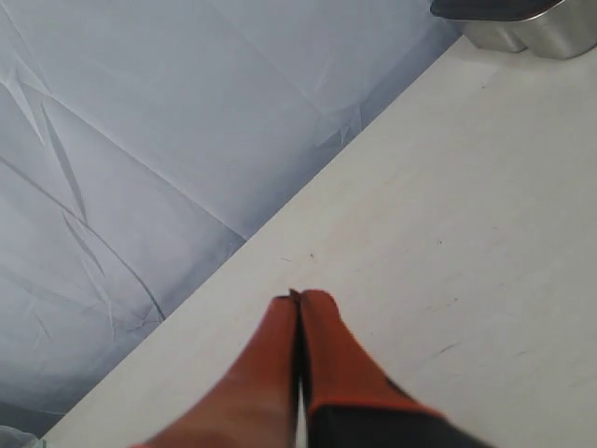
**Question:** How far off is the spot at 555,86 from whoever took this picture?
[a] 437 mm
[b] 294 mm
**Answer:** [a] 437 mm

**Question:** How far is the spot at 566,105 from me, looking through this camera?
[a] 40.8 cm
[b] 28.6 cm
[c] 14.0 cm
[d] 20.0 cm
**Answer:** [a] 40.8 cm

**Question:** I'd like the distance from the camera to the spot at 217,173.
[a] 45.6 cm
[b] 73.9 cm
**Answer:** [b] 73.9 cm

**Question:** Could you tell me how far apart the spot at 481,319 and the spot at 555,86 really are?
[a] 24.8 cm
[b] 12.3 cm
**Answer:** [a] 24.8 cm

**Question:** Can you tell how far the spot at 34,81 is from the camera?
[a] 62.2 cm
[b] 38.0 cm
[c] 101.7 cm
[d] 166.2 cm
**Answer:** [a] 62.2 cm

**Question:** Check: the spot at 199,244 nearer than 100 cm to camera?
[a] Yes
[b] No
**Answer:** [a] Yes

